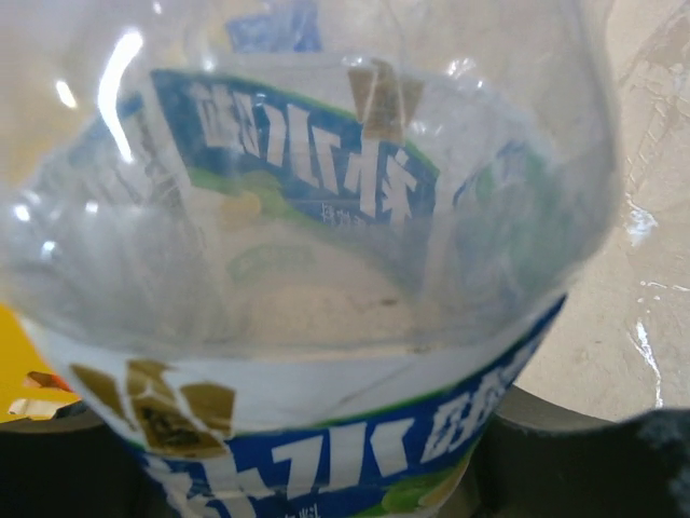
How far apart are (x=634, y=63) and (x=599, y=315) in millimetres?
180

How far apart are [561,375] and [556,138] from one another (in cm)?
14.4

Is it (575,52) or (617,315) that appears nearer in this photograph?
(617,315)

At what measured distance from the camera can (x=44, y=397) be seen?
23.9 centimetres

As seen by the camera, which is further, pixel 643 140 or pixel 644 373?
pixel 643 140

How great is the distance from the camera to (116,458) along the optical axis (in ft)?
0.22

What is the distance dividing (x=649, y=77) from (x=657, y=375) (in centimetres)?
19.4

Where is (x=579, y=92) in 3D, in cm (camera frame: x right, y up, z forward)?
(14.7, 11.0, 26.8)

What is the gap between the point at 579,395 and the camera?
0.22 m

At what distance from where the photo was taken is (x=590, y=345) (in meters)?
0.23

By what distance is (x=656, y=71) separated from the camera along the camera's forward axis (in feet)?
0.90

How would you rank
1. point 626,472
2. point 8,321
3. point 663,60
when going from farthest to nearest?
1. point 663,60
2. point 8,321
3. point 626,472

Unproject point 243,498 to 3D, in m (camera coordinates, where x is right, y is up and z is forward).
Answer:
(-0.017, -0.036, 0.064)

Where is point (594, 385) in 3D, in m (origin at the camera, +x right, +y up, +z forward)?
(0.129, -0.066, 0.221)

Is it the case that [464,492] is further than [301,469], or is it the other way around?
[464,492]

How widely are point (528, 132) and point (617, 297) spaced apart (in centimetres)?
11.4

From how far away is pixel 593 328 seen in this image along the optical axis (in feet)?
0.76

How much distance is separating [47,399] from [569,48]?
395mm

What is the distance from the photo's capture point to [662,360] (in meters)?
0.21

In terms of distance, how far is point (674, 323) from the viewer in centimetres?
21.8

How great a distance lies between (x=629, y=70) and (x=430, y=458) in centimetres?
32.3

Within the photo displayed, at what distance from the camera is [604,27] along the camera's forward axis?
30.1 centimetres

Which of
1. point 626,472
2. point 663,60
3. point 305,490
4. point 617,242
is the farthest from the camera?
point 663,60
